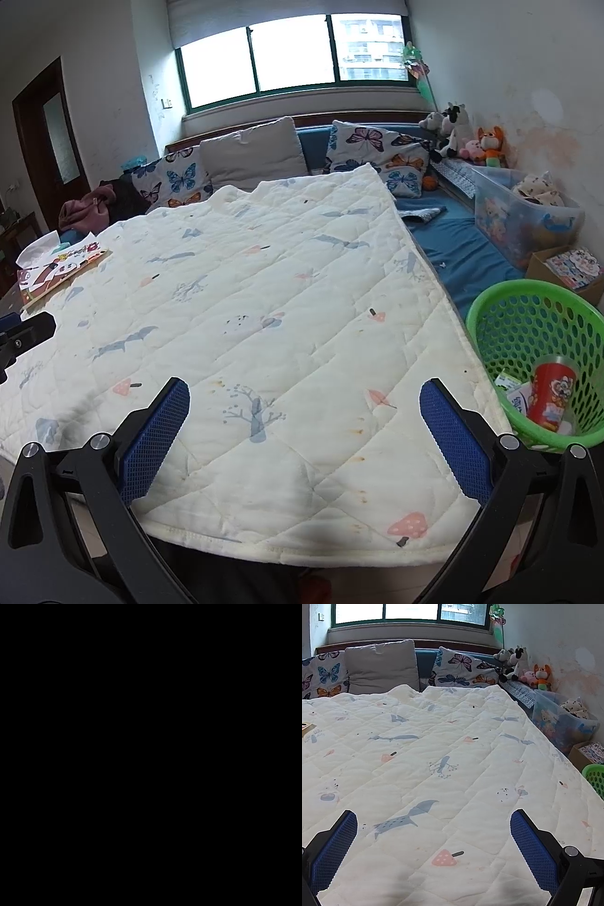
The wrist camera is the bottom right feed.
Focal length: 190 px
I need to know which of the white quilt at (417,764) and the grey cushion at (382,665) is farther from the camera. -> the grey cushion
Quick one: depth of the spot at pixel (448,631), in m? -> approx. 2.057m
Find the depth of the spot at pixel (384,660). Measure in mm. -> approx. 1373mm
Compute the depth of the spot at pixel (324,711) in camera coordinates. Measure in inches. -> approx. 18.1in
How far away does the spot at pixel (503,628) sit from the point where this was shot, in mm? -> approx. 1830mm
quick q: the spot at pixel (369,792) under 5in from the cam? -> nope
